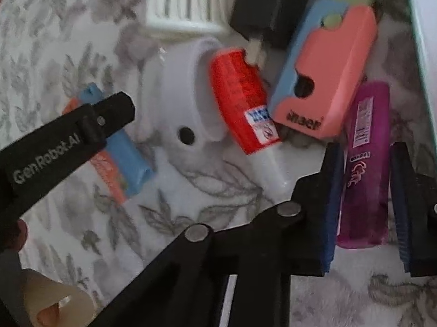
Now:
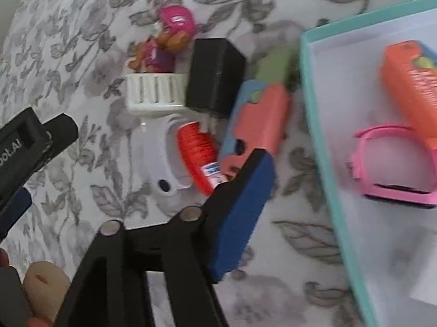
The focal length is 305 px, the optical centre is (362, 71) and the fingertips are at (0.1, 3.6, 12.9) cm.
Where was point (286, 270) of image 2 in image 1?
[346, 257]
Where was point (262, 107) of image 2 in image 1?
[341, 35]
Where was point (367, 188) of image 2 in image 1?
out of view
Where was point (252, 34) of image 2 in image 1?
out of view
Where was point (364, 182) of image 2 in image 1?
out of view
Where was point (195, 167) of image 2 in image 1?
[235, 112]
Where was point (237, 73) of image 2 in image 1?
out of view
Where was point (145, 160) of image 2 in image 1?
[162, 99]
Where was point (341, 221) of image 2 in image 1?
out of view
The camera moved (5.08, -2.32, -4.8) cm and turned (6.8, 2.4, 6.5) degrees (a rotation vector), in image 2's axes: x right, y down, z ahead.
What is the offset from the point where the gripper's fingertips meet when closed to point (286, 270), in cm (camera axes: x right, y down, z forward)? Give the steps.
Match in image 1: (346, 257)
Lens distortion: too large to triangulate
Depth ≈ 17.2 cm
Right of the camera ≈ -5.2 cm
Down from the camera ≈ 13.7 cm
Offset = (right, down, depth) − fingertips = (-5.2, 13.7, 17.2) − (0.1, 3.6, 12.9) = (-5.3, 10.1, 4.3) cm
Between the fingers? no
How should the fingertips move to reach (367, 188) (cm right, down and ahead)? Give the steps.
Match in image 1: out of view, so can't triangulate
Depth ≈ 17.0 cm
Right of the camera ≈ 0.3 cm
Down from the camera ≈ 6.9 cm
Offset = (right, down, depth) − fingertips = (0.3, 6.9, 17.0) − (0.1, 3.6, 12.9) = (0.2, 3.3, 4.1) cm
Between the fingers? no
